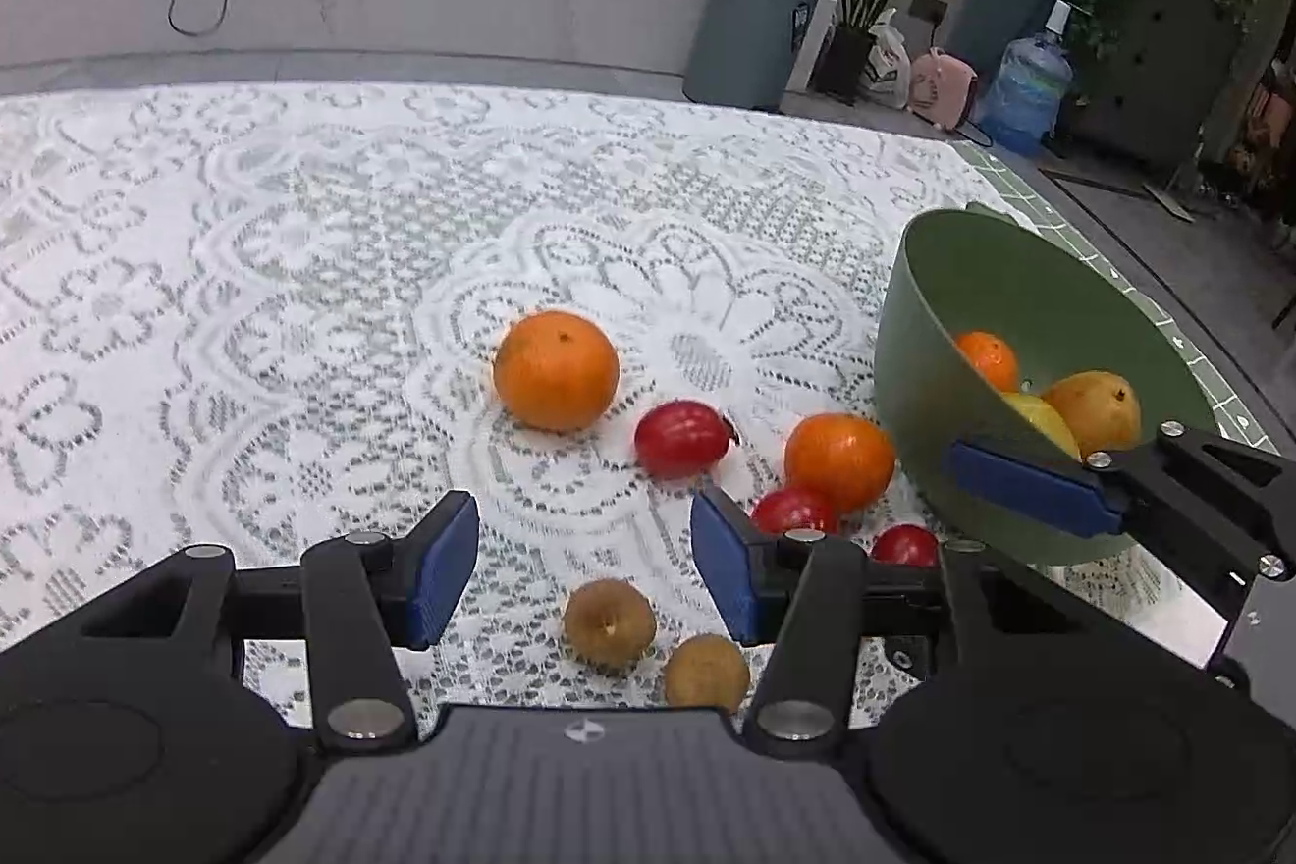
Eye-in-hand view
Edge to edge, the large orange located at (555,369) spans 1.8 inches.
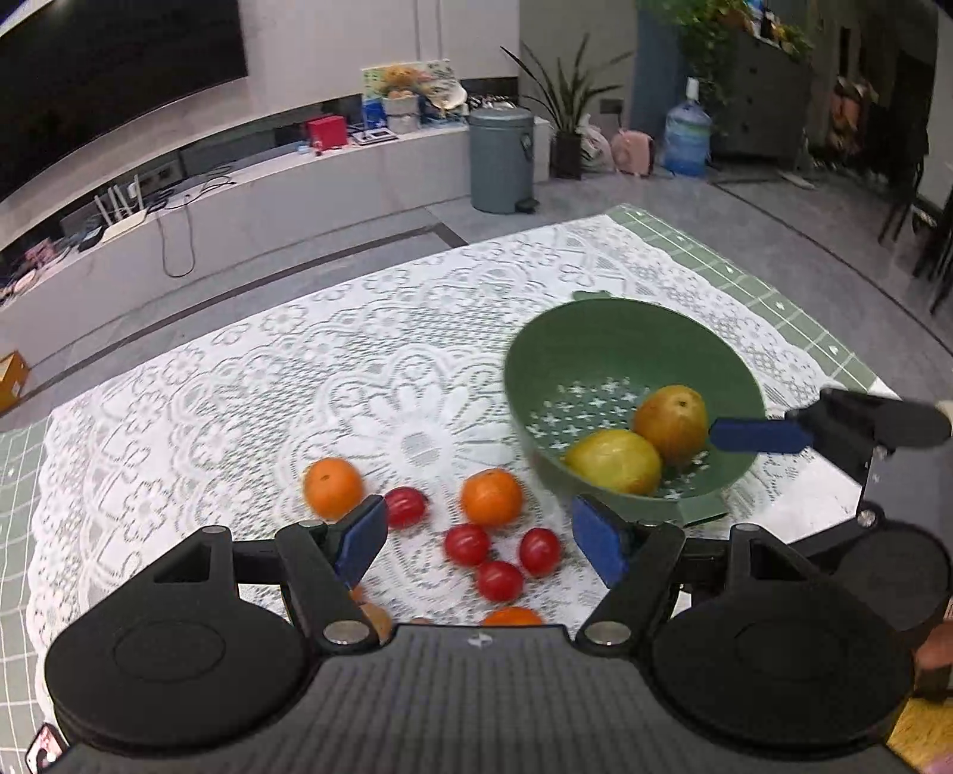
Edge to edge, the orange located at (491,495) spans 1.7 inches.
